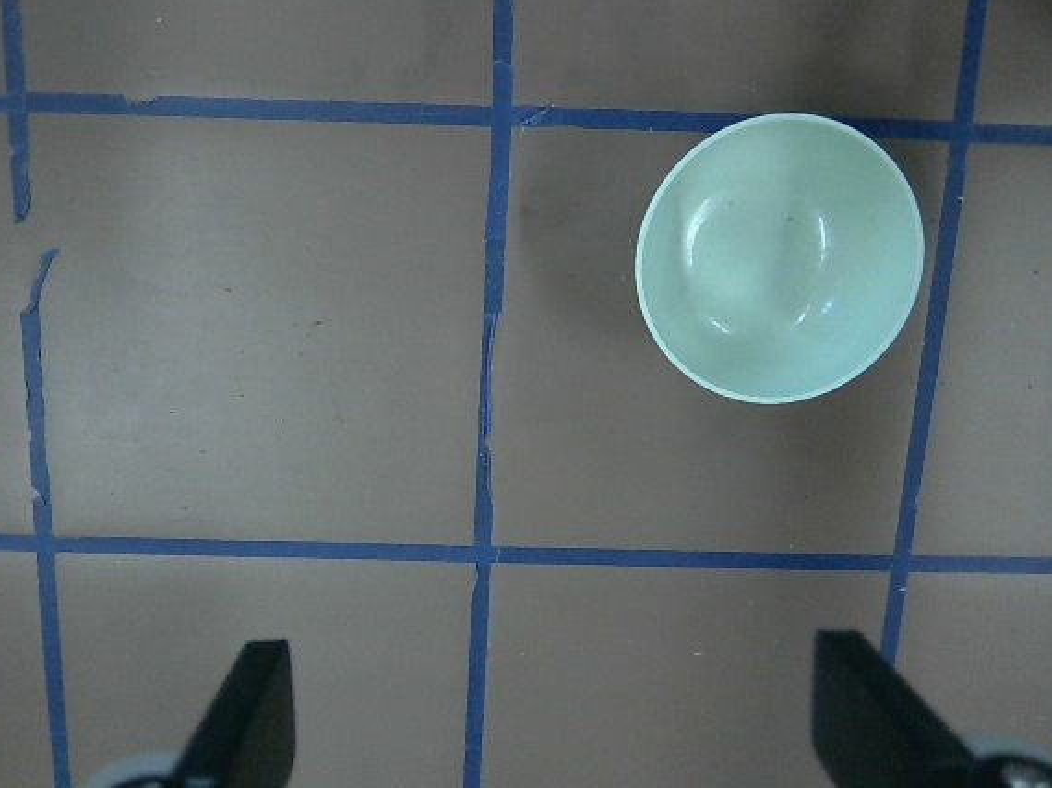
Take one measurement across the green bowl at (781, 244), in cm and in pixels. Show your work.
Actual size ≈ 13.4 cm
Edge pixels: (675, 362), (884, 153)
Size in pixels = sqrt((884 - 675)^2 + (362 - 153)^2) = 296 px
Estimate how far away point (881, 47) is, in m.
0.437
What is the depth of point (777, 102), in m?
0.442
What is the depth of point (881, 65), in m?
0.439
